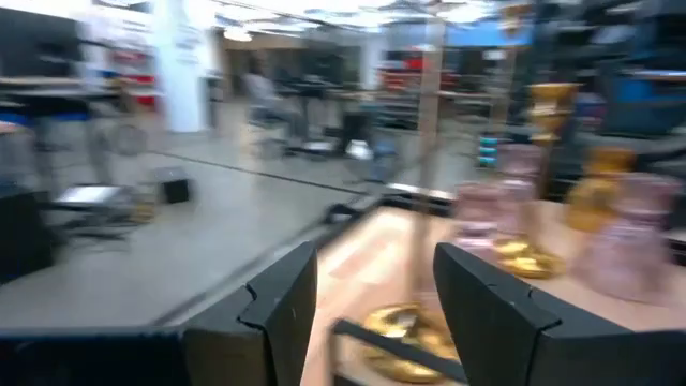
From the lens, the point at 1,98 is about 229.9 cm away.
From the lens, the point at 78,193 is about 287.0 cm away.
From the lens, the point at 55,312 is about 176.8 cm away.
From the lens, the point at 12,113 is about 236.8 cm away.
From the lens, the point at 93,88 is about 257.6 cm away.
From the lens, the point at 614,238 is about 29.3 cm away.
